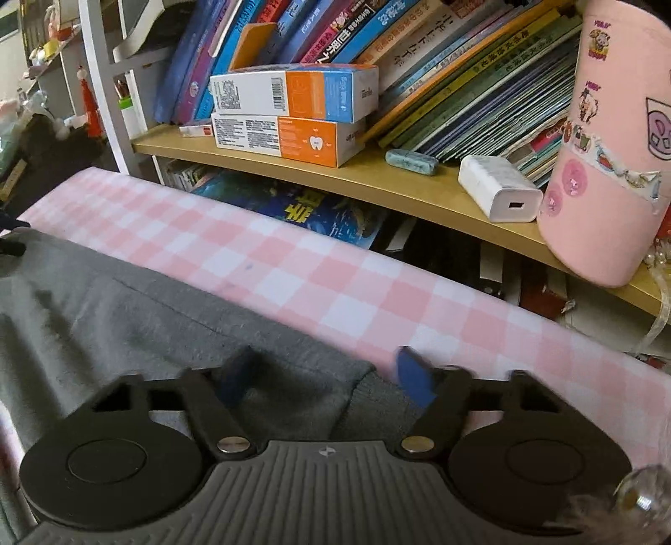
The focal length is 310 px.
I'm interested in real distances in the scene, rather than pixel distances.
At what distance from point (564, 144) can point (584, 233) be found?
0.053 m

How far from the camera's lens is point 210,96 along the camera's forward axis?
12.59 inches

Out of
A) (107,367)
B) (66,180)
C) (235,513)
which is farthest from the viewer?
(66,180)

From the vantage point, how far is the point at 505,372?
148 millimetres

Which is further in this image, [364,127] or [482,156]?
[364,127]

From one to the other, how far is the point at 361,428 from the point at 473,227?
144 millimetres

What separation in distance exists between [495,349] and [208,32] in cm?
41.2

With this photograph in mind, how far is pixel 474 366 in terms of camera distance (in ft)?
0.504

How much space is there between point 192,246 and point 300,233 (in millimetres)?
91

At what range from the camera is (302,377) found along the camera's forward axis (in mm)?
134

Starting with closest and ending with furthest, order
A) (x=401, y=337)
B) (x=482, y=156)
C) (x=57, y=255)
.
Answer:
(x=401, y=337) < (x=482, y=156) < (x=57, y=255)

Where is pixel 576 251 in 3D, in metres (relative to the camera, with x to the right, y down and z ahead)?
(0.146, -0.016, 0.137)

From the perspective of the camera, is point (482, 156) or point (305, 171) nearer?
point (482, 156)

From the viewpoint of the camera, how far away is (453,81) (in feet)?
0.606

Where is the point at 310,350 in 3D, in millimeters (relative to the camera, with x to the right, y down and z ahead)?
(-6, 33, 144)

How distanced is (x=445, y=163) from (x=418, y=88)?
0.220ft

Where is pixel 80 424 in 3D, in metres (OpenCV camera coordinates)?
(-0.055, 0.033, 0.049)

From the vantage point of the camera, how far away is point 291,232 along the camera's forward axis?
0.804ft

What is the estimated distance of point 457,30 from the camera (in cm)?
16.0

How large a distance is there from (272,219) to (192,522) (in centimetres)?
24.3

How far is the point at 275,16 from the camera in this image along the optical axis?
0.715 feet

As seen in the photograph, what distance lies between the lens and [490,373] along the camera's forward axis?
0.490 ft
